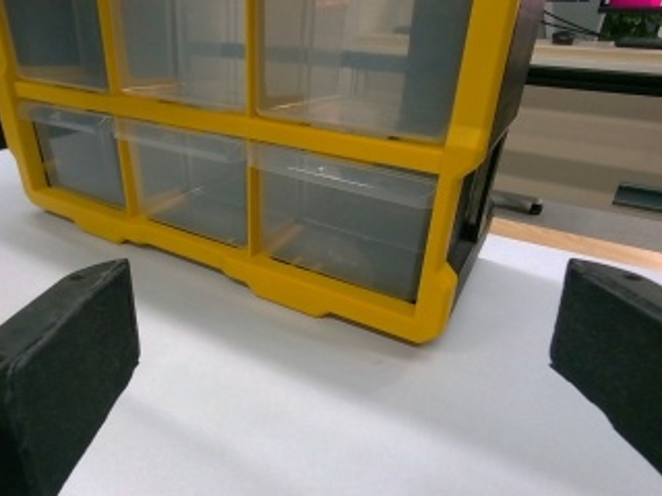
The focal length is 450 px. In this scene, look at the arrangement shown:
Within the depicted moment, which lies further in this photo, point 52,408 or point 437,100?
point 437,100

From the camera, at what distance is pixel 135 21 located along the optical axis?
0.943 feet

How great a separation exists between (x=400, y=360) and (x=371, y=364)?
0.02 m

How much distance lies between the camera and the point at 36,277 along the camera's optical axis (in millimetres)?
313

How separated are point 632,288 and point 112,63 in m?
0.33

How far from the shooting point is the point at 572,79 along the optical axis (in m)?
0.96

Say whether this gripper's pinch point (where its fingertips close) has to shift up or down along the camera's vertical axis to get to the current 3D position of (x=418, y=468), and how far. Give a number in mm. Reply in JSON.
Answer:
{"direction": "down", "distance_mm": 90}

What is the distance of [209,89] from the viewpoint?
0.922 ft

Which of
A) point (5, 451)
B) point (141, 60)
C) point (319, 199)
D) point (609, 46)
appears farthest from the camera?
point (609, 46)

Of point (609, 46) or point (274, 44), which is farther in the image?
point (609, 46)

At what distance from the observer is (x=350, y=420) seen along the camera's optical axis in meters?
0.22

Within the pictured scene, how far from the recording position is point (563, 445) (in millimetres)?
215

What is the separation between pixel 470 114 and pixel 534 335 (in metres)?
0.15

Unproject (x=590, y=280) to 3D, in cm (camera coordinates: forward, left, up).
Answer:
(8.7, -4.8, -0.6)

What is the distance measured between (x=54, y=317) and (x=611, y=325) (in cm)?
9.6

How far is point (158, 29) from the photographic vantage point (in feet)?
0.92

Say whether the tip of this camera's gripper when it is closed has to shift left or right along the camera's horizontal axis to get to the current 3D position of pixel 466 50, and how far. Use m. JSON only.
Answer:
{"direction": "right", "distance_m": 0.057}

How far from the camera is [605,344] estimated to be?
0.279ft

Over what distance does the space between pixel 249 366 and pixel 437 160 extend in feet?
0.49

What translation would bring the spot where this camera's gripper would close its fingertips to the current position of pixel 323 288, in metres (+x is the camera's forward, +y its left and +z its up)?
(0.169, 0.007, -0.019)

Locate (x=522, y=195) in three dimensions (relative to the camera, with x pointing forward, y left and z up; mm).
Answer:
(1380, -570, 158)

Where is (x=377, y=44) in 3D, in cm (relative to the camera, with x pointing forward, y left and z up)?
(22.4, -2.3, 10.1)

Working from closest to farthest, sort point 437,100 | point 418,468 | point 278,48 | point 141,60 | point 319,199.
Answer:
point 418,468, point 437,100, point 278,48, point 319,199, point 141,60

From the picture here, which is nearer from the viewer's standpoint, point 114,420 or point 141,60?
point 114,420

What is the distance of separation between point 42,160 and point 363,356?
13.56 inches

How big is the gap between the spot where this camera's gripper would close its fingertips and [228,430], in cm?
13.5

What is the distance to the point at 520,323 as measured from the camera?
30.0cm
